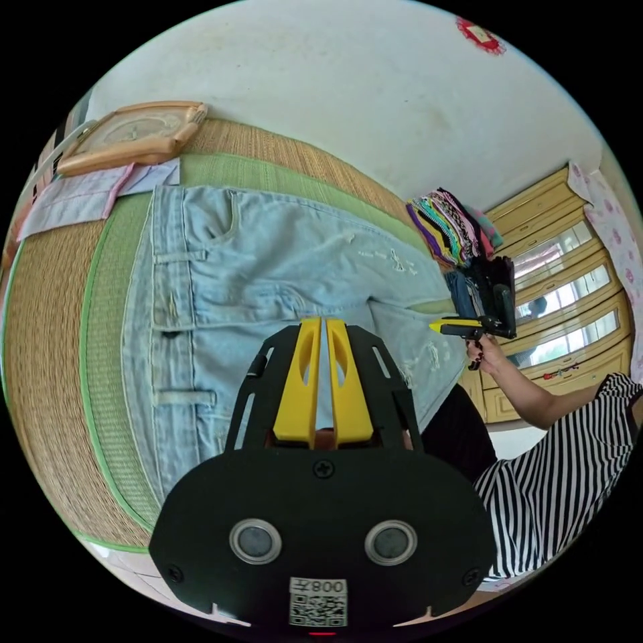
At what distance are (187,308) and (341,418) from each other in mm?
238

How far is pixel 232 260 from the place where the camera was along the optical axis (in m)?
0.257

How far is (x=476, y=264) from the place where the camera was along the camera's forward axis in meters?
1.112

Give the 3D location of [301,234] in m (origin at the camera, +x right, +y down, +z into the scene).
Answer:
(-0.049, -0.198, 0.366)

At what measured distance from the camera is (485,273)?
1078 mm

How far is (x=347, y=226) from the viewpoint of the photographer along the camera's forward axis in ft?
1.593

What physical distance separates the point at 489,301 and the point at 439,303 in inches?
31.99

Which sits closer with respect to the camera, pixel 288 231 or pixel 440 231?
pixel 288 231

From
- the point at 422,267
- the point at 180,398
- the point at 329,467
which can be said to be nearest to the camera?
the point at 329,467

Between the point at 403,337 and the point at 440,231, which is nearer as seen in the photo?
the point at 403,337

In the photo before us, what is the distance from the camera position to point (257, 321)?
0.841 ft

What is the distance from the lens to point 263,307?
26.7 centimetres

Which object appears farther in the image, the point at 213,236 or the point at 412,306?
the point at 412,306

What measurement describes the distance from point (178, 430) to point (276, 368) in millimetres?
191

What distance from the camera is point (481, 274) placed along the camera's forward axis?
1.095 m

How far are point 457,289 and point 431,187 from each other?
691 mm

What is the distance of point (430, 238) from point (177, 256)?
3.750 ft

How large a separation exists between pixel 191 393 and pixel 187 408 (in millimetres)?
19

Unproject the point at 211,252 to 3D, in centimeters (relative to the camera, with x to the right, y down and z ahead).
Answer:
(-16.9, -11.4, 23.9)

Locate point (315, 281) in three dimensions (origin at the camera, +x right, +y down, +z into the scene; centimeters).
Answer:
(-1.9, -8.7, 34.3)

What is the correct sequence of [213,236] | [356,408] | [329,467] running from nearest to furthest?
[329,467], [356,408], [213,236]

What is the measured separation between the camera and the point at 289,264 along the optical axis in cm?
32.3

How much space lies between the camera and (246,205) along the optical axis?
29.5 centimetres
